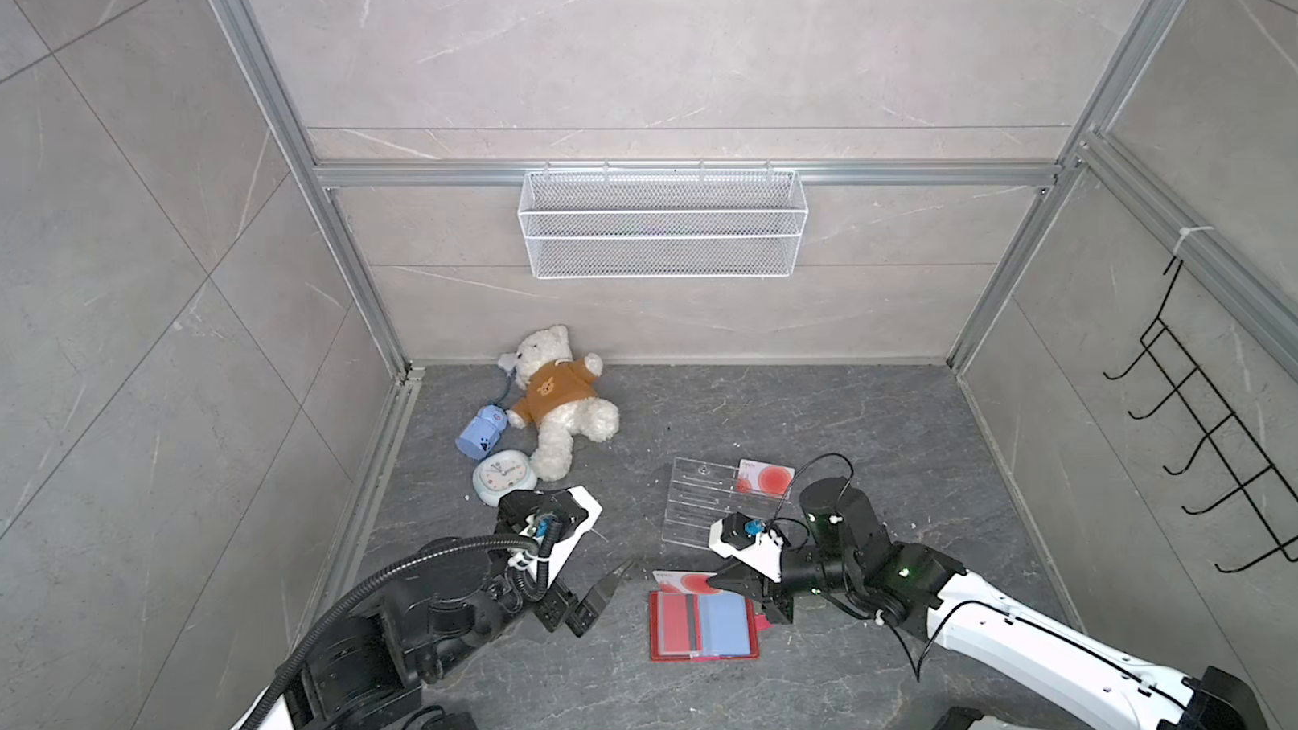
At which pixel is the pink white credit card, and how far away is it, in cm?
(753, 477), 93.7 cm
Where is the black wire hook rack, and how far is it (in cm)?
(1189, 379), 73.9 cm
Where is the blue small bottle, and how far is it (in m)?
(478, 438), 1.046 m
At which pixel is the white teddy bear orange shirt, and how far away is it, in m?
(556, 393), 1.072 m
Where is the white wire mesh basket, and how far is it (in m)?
(613, 231), 0.902 m
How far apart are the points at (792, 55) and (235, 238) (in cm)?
80.0
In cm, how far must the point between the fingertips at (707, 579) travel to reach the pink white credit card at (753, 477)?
24.2
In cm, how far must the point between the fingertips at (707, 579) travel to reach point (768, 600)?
11.2
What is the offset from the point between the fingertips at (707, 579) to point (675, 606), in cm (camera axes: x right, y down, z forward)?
-3.4, 8.6, 15.8
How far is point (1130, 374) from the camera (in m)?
0.834
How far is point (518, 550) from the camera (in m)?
0.527
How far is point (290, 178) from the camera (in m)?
0.912
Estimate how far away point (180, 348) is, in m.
0.689
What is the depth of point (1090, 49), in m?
0.845
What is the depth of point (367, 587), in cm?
37.0
